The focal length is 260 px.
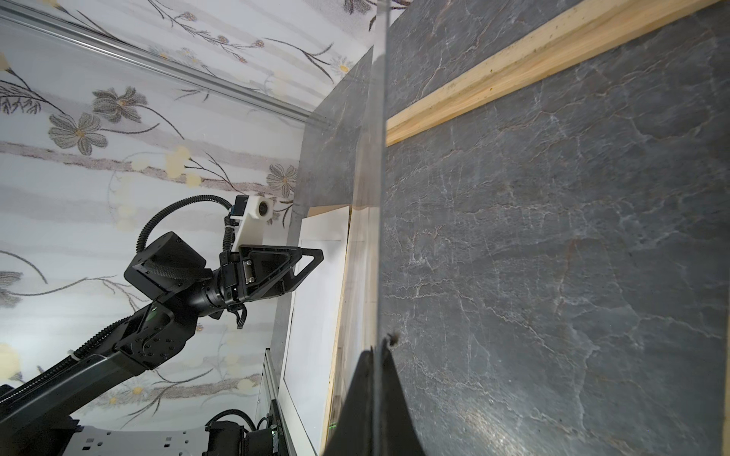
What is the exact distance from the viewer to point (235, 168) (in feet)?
2.56

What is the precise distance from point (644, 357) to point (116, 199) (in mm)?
954

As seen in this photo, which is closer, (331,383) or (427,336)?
(427,336)

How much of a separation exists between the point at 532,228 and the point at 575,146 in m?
0.05

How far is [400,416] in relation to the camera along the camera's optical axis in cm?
6.4

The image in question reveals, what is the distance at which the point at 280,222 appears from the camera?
848mm

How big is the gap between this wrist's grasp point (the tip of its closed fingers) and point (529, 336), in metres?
0.12

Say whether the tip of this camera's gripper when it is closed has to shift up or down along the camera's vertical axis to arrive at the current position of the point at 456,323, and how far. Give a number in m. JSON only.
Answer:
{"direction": "down", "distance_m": 0.027}

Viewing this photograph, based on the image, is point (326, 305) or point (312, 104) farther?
point (312, 104)

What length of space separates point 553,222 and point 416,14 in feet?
1.00

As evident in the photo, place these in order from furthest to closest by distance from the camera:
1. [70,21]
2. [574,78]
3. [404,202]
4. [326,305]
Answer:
[70,21], [326,305], [404,202], [574,78]

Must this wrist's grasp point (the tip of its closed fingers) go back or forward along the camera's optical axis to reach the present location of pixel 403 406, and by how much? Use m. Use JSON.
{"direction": "back", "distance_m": 0.027}

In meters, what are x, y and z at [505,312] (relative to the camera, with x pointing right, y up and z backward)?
(0.087, -0.059, -0.172)

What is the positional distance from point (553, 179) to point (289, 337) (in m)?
0.62

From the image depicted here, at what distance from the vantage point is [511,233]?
6.94 inches

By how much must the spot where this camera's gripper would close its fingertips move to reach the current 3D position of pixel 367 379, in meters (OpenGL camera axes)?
(-0.001, 0.006, 0.018)

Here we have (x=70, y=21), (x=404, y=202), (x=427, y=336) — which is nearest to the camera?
(x=427, y=336)

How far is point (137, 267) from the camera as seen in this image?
1.066 feet

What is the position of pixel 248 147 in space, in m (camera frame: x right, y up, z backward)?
(-0.388, 0.206, -0.794)

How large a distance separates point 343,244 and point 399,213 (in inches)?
5.85

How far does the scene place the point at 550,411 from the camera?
14.2 cm

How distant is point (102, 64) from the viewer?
0.63m

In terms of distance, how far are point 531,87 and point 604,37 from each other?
0.142 feet

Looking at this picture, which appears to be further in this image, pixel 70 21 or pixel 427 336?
pixel 70 21

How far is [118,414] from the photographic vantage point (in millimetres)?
677

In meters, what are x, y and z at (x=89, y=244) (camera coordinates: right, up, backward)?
(-0.704, -0.060, -0.635)

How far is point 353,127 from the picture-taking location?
0.46 meters
